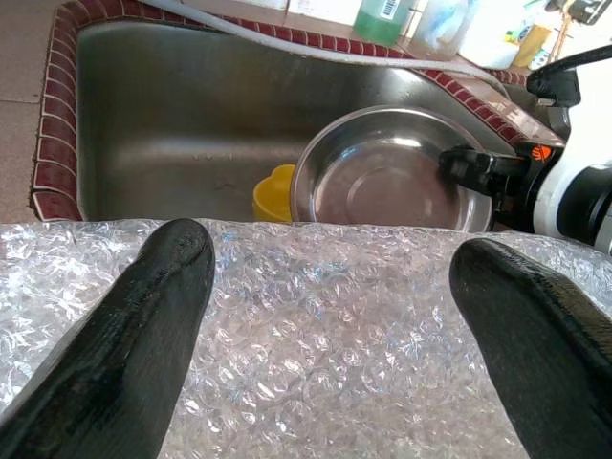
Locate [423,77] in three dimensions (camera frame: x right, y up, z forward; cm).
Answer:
(14.6, 19.5, 49.1)

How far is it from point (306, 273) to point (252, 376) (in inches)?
1.42

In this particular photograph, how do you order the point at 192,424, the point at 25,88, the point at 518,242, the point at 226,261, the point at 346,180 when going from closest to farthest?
the point at 192,424
the point at 226,261
the point at 518,242
the point at 25,88
the point at 346,180

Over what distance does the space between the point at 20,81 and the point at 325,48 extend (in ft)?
1.04

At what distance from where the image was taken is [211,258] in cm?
9.8

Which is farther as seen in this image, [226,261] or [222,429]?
[226,261]

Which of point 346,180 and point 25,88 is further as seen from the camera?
point 346,180

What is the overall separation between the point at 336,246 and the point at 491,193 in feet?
0.62

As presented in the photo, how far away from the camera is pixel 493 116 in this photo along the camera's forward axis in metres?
0.44

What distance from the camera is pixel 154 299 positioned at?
0.219 feet

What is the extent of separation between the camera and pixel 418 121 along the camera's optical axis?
1.097 ft

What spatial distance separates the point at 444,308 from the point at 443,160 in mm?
212

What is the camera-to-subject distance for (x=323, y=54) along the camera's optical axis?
42.7 centimetres

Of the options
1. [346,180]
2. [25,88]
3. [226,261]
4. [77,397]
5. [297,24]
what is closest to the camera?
[77,397]

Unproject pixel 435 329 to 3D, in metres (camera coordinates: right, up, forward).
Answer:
(0.044, -0.035, 0.134)

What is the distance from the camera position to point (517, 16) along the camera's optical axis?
52.9 centimetres

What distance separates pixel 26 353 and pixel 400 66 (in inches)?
19.03

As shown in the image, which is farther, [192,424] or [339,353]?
[339,353]

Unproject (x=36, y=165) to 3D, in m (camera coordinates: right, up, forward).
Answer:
(-0.123, 0.029, 0.171)

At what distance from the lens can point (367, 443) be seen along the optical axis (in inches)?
4.24

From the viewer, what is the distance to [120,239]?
0.368 feet

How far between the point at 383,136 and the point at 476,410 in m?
0.26

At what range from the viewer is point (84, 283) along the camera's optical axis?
0.343 ft
